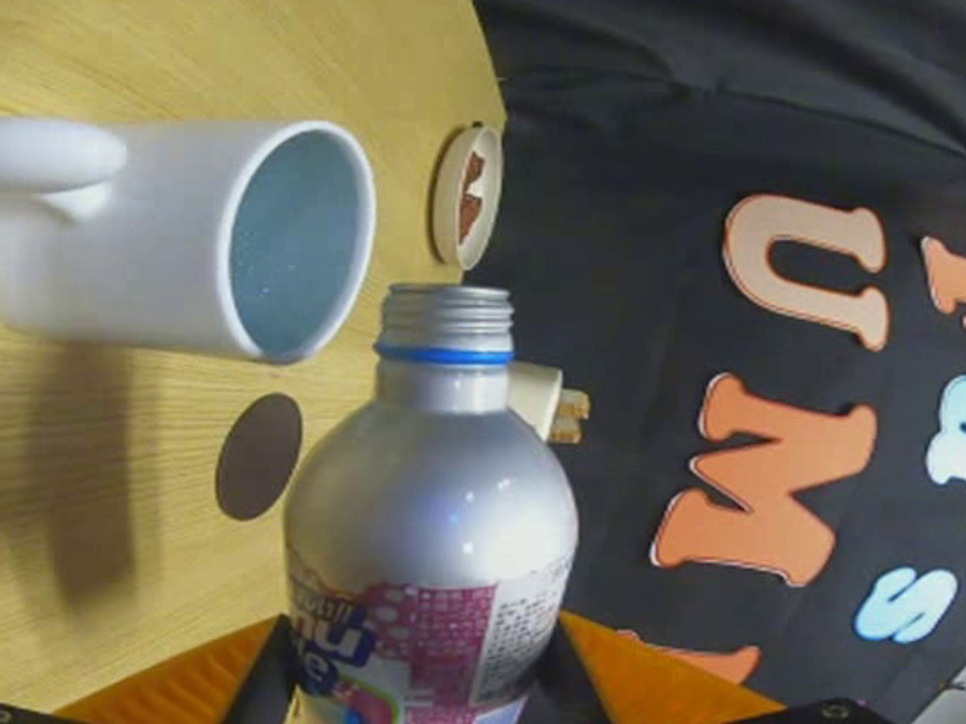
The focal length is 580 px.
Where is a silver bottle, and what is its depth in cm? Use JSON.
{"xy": [432, 522], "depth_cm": 10.5}
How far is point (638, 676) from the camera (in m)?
0.106
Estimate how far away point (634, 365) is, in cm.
69.6
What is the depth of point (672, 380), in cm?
68.5
